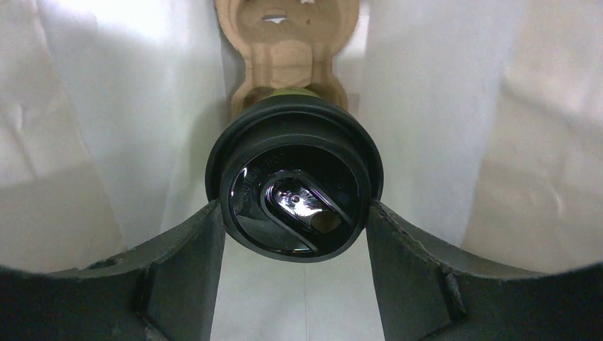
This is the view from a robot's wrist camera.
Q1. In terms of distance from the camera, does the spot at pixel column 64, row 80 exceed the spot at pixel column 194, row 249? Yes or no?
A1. yes

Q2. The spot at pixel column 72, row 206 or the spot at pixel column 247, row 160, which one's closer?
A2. Looks like the spot at pixel column 247, row 160.

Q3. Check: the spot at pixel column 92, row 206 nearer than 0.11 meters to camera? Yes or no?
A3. no

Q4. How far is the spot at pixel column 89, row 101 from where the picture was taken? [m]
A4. Its depth is about 0.210 meters.

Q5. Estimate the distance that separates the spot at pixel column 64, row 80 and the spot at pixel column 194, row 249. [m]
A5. Roughly 0.182 meters.

